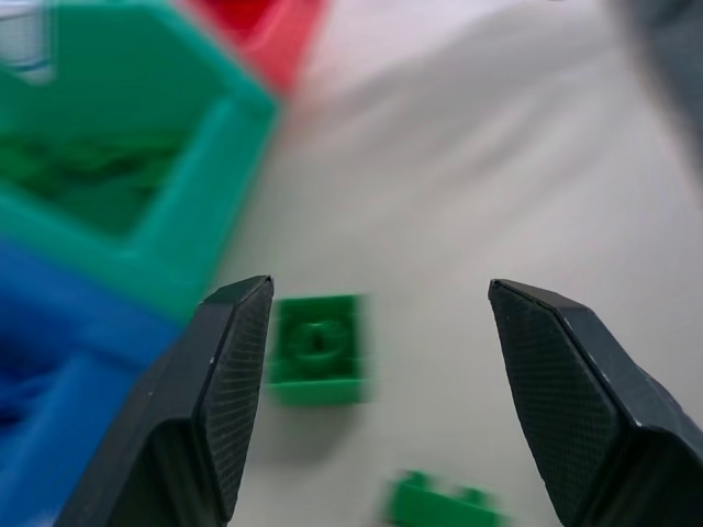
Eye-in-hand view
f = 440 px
Checking: how far is the square block at (319, 347) from pixel (604, 355)?
(a) 2.8 cm
(b) 9.9 cm
(c) 1.5 cm
(d) 5.2 cm
b

farther from camera: the square block at (319, 347) or pixel (433, 159)?
(a) the square block at (319, 347)
(b) pixel (433, 159)
b

Compute the depth of pixel (426, 54) in camera coordinates.
(a) 27.1 cm
(b) 59.2 cm
a

How distant is pixel (433, 159) from pixel (426, 54)?
(a) 5.3 cm
(b) 1.5 cm
(c) 2.9 cm
(d) 9.9 cm
d

Pixel (491, 30) is how far from the camera?
(a) 118.3 cm
(b) 57.5 cm
(c) 243.5 cm
(d) 27.9 cm
d

Estimate depth: pixel (370, 441).
(a) 13.4 cm
(b) 29.3 cm
a

In the actual world, pixel (551, 141) is how far from pixel (491, 30)?
(a) 1.5 cm
(b) 5.8 cm
(c) 2.9 cm
(d) 11.6 cm
d

Please determine whether pixel (604, 355) is closer to the camera than pixel (551, 141).
(a) No
(b) Yes
b

